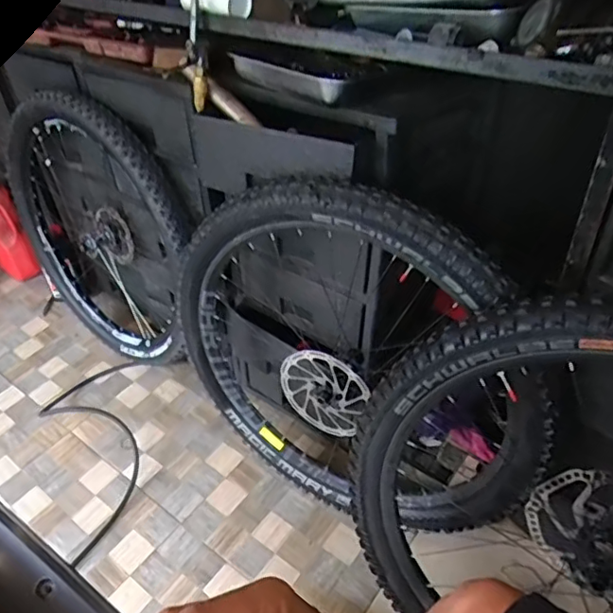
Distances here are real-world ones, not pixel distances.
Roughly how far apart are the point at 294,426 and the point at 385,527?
0.468m

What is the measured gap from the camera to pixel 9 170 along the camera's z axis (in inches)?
55.93

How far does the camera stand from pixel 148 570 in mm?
1073

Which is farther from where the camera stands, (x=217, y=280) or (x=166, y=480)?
(x=166, y=480)

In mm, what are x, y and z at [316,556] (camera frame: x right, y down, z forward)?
(19, 488, 1082)

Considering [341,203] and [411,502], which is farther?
[411,502]

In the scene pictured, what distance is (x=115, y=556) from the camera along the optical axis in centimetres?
109.2

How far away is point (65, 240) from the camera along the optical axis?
5.033ft

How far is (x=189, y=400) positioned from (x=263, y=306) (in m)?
0.413

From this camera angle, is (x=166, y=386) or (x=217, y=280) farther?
(x=166, y=386)

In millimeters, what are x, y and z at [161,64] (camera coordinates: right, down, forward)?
(-271, -451, 1030)

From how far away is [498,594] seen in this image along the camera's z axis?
0.532 m

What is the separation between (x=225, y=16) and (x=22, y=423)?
1063mm

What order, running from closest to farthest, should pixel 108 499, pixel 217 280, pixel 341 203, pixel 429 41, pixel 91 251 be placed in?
pixel 429 41 < pixel 341 203 < pixel 217 280 < pixel 108 499 < pixel 91 251

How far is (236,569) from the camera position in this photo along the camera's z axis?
1066 millimetres

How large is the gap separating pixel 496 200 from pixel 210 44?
1.958 ft

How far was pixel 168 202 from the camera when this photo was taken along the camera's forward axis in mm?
1078

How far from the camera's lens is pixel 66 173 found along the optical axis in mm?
1377

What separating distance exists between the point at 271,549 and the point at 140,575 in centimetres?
25.9

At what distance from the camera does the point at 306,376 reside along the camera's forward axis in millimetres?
941

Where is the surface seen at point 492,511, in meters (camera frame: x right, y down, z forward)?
(0.313, 0.345, 0.943)

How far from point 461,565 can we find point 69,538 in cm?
78.8

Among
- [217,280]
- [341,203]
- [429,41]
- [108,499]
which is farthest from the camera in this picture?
[108,499]
